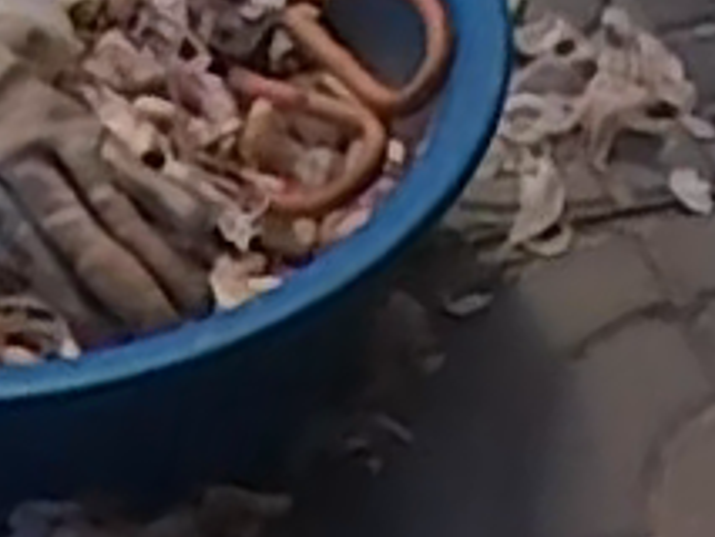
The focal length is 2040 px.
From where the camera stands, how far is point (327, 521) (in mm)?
711

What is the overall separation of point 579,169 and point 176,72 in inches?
6.89

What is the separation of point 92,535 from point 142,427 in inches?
1.58

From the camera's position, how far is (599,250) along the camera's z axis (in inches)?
31.18

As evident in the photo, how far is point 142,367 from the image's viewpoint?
1.946ft

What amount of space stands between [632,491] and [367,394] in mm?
104

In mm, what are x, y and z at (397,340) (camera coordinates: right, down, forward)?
(15, 27, 767)

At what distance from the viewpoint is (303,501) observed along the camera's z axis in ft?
2.347

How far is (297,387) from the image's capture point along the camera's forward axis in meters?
0.749

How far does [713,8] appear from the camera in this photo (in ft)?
2.855

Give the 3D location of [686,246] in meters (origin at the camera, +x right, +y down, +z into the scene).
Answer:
(0.127, -0.008, 0.788)

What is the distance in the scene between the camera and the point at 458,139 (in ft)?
2.181

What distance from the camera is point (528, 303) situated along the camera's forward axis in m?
0.767

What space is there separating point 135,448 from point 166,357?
3.59 inches

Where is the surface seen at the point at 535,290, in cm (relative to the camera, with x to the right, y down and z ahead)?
(6.7, 0.8, 77.3)

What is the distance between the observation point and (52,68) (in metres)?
0.695
